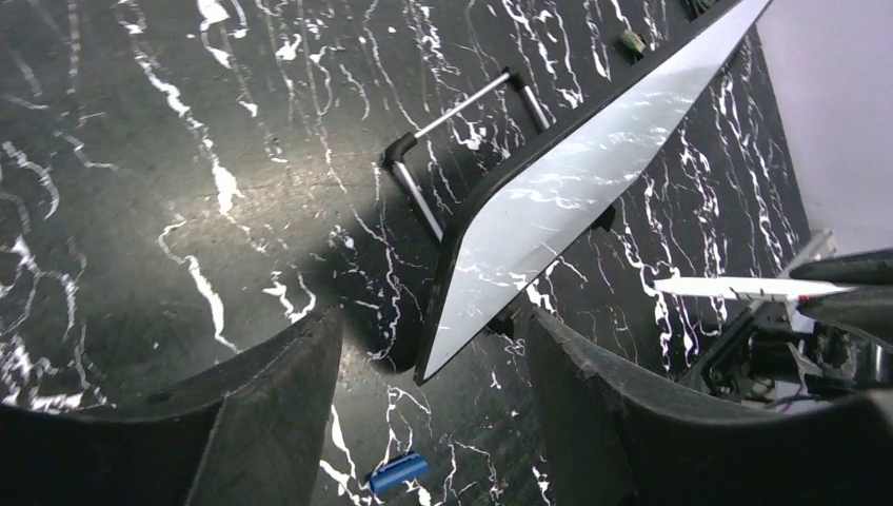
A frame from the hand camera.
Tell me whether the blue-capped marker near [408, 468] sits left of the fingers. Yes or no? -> Yes
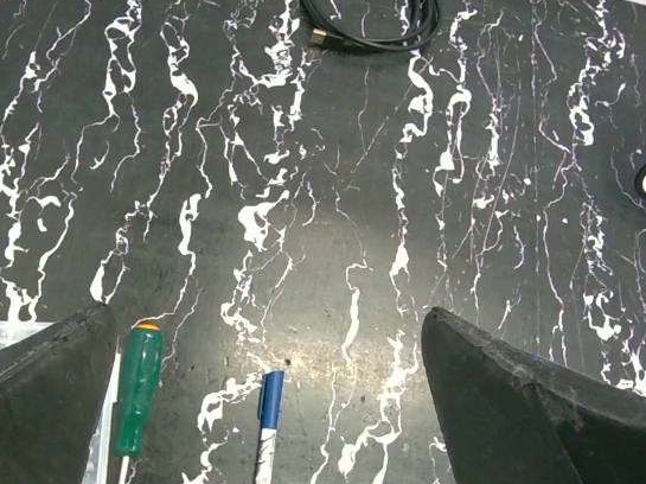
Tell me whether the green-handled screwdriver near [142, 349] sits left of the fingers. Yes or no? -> Yes
